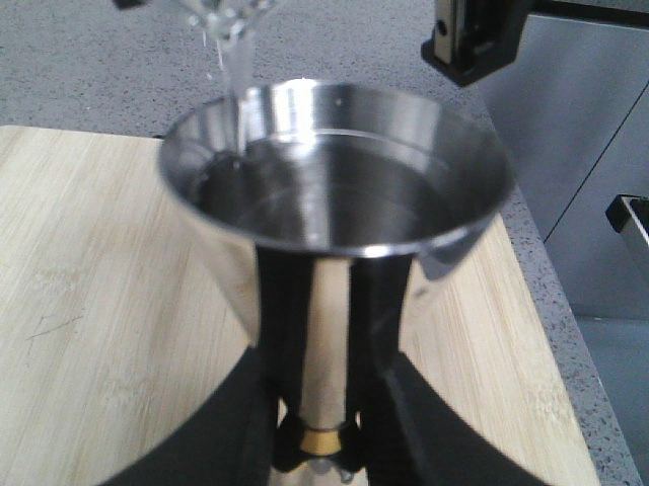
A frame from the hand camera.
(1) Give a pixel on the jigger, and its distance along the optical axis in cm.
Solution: x=335, y=217, 10.9cm
